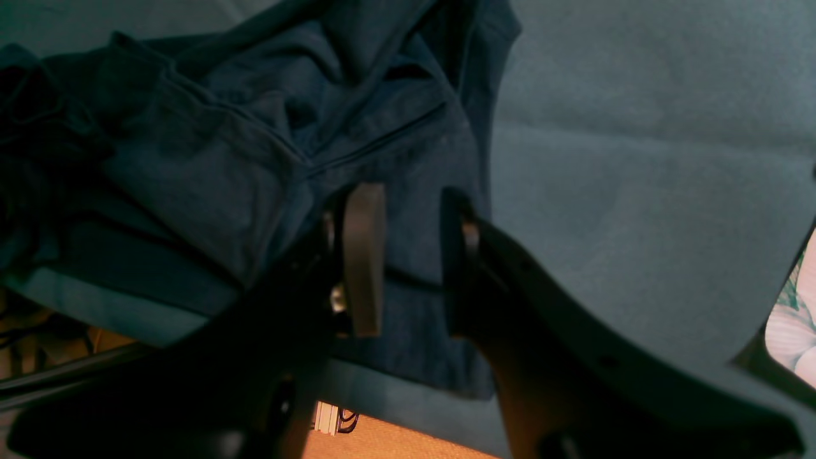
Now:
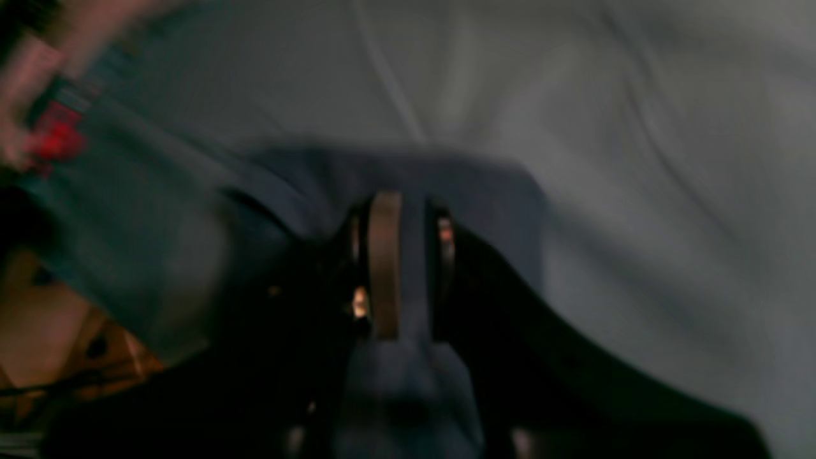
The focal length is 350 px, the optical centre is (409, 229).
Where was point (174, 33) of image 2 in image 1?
out of view
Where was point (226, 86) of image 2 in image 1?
out of view
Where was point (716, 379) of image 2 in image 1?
[515, 65]
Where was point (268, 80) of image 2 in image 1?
out of view
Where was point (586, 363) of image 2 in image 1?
on the gripper
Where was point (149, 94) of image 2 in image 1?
out of view
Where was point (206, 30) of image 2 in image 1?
out of view
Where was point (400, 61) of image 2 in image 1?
out of view
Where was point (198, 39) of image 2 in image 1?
out of view
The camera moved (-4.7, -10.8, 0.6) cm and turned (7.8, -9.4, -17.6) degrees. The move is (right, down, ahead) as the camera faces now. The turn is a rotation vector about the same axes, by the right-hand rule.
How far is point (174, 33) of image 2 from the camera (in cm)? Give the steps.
Same point in image 1: out of view, so can't triangulate
Estimated depth ≈ 43.7 cm
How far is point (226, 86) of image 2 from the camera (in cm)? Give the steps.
Same point in image 1: out of view, so can't triangulate
Estimated depth ≈ 36.6 cm
